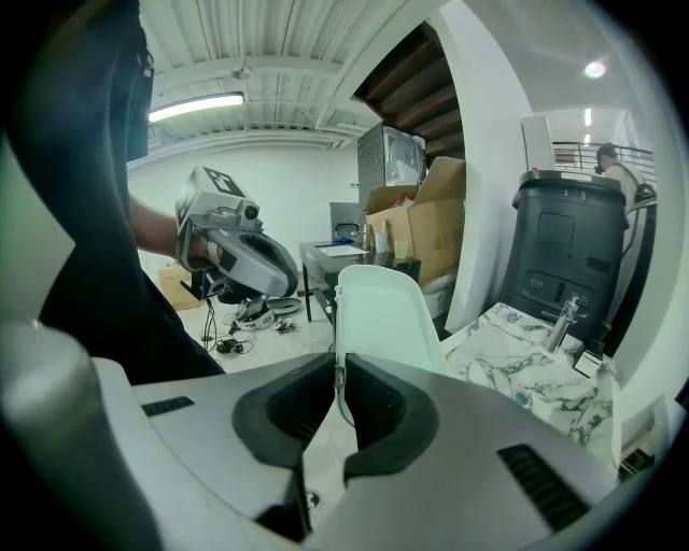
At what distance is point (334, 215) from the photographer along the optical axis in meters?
2.97

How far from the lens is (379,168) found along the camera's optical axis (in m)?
1.35

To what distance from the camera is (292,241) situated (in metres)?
2.99

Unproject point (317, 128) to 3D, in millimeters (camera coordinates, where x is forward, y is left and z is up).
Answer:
(2062, 433, 2283)

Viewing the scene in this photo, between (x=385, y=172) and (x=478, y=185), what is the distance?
0.90m

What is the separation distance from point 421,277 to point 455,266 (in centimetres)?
31.5

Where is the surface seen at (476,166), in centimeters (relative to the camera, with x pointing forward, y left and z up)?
(58.4, -65.2, 52.5)

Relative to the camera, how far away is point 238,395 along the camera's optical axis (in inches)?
1.90

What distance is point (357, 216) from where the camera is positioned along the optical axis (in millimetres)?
3096

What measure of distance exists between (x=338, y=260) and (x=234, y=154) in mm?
3262

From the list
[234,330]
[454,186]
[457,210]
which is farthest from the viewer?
[234,330]

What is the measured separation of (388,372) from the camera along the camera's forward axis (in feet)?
0.25

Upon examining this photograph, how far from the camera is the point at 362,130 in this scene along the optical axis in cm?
226.0

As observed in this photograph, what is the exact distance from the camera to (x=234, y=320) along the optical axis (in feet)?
5.37

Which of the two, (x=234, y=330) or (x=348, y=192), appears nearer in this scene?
(x=234, y=330)

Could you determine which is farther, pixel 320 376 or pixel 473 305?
pixel 473 305

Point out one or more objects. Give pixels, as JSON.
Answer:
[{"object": "soap dish", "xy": [384, 311]}, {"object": "marble sink", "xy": [529, 370]}]

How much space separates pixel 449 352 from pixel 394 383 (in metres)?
0.32
